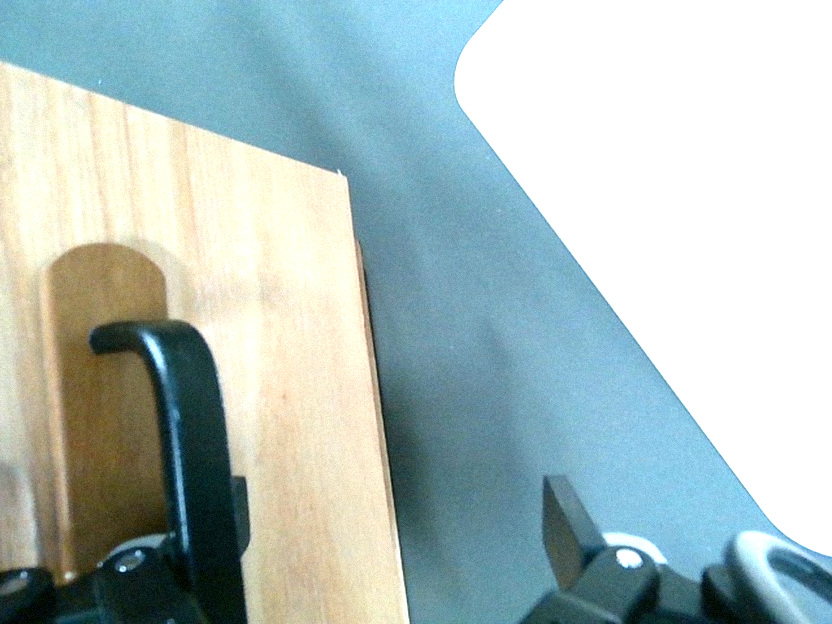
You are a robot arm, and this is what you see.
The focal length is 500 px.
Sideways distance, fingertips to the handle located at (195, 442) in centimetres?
left by 4.0 cm
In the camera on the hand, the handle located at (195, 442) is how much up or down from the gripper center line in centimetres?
up by 3.0 cm
